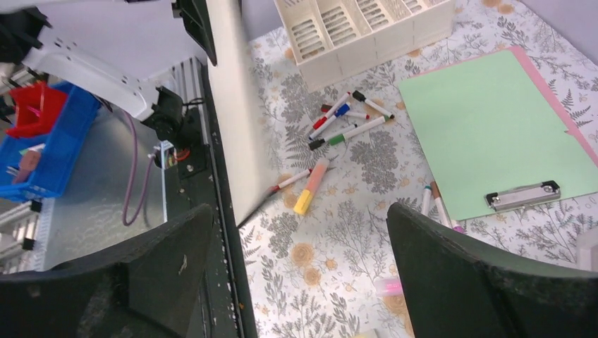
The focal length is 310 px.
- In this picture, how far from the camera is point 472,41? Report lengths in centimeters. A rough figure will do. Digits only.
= 62
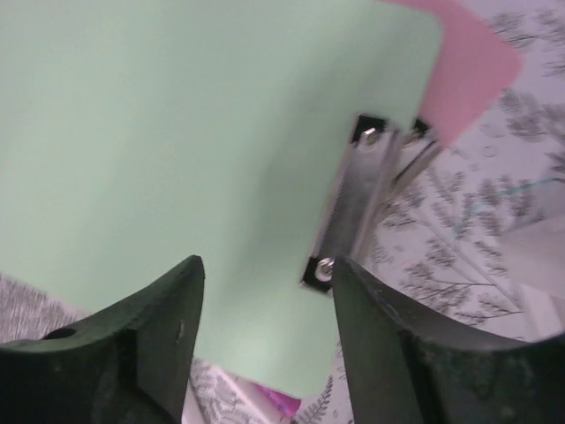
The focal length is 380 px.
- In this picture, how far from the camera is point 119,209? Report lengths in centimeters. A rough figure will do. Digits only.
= 23
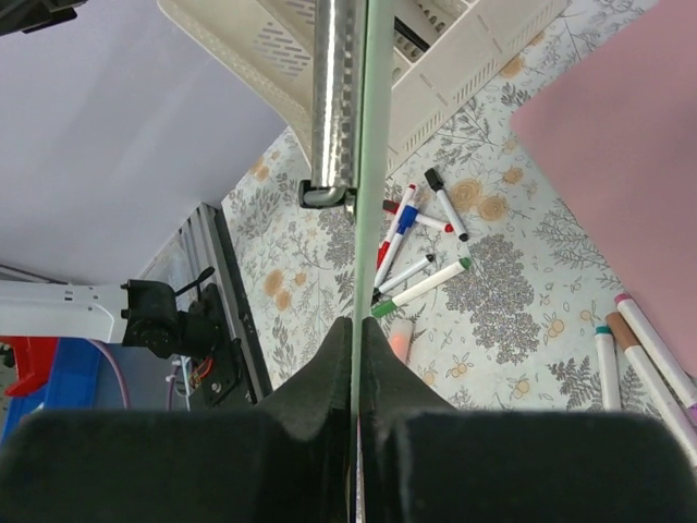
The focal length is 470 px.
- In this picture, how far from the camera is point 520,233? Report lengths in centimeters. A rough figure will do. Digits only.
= 45
